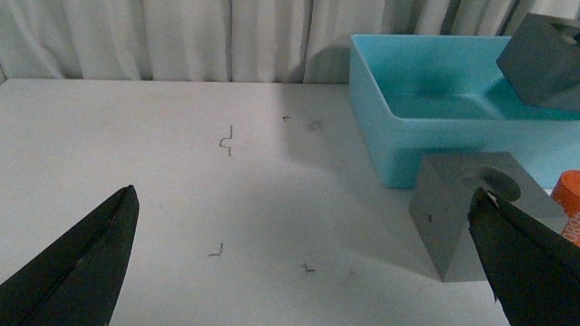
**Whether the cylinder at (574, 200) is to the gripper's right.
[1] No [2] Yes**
2

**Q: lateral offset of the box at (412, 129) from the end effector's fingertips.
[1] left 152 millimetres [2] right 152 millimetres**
2

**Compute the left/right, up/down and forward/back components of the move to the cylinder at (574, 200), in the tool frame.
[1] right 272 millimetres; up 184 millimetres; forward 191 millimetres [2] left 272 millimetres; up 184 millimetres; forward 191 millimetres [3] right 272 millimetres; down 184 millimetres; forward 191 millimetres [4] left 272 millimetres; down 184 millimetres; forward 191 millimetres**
3

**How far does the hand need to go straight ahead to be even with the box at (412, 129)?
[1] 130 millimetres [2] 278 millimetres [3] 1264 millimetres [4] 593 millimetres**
2

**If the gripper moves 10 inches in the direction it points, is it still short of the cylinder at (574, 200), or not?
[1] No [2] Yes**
1

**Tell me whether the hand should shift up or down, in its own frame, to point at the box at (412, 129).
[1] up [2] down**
2

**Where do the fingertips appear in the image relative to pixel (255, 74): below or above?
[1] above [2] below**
2

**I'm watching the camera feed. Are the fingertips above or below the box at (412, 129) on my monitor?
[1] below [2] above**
1

